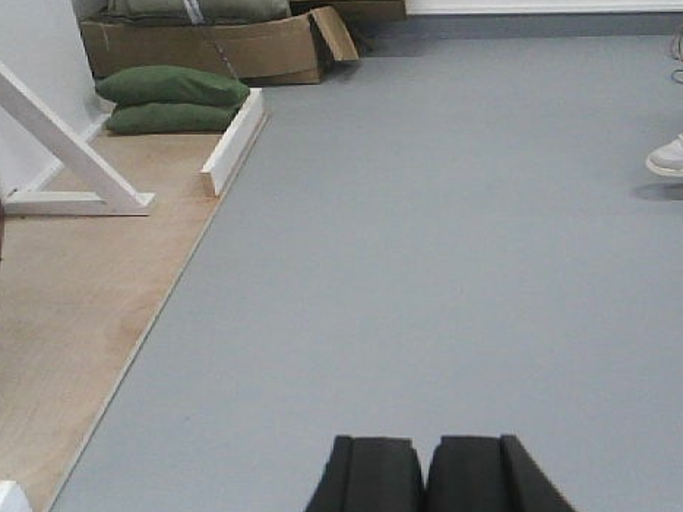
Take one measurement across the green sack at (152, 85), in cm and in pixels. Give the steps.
True span ≈ 47.4 cm
Endpoints: (98, 84), (246, 87)
Span in pixels = sqrt((246 - 98)^2 + (87 - 84)^2) = 148 px
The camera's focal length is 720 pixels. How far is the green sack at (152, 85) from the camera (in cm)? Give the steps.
Depth = focal length * true span / span in pixels = 720 * 47.4 / 148 = 230.6 cm
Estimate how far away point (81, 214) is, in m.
2.004
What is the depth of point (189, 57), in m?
2.775
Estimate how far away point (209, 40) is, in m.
2.712
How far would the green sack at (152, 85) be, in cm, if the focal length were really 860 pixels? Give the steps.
Depth = focal length * true span / span in pixels = 860 * 47.4 / 148 = 275.4 cm
